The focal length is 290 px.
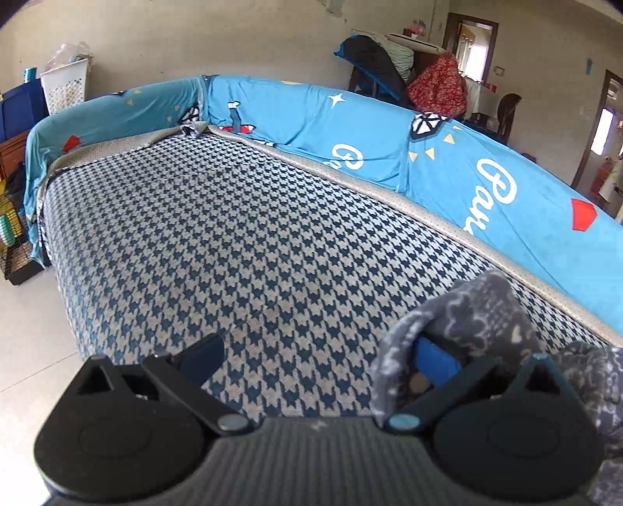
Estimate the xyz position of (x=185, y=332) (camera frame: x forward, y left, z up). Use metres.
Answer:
(0.272, 0.137, -0.066)

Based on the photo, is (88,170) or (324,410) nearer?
(324,410)

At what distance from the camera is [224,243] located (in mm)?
390

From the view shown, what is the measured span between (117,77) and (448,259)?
1.686 metres

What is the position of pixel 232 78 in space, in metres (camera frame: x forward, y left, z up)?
(0.700, 0.254, 0.565)

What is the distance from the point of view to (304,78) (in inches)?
69.85

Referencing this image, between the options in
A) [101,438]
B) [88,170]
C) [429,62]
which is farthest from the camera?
[429,62]

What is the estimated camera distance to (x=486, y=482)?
38 millimetres

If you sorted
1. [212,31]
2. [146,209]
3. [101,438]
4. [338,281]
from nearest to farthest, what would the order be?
[101,438] → [338,281] → [146,209] → [212,31]

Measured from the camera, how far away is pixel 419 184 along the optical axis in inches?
19.14

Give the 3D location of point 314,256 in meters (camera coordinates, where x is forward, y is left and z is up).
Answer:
(0.388, 0.006, 0.016)

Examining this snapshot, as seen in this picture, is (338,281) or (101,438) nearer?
(101,438)

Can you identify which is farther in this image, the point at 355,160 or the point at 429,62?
the point at 429,62

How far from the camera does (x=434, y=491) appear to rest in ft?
0.129

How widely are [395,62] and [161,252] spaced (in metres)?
1.964

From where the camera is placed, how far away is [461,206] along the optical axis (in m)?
0.454

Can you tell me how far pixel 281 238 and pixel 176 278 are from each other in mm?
156

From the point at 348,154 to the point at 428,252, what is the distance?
27.6cm

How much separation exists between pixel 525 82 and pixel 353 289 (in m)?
4.390

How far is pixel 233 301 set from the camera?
12.46 inches

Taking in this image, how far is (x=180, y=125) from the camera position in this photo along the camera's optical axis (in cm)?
68.7

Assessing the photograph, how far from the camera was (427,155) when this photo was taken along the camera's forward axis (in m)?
0.465

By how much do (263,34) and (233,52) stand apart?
246 millimetres
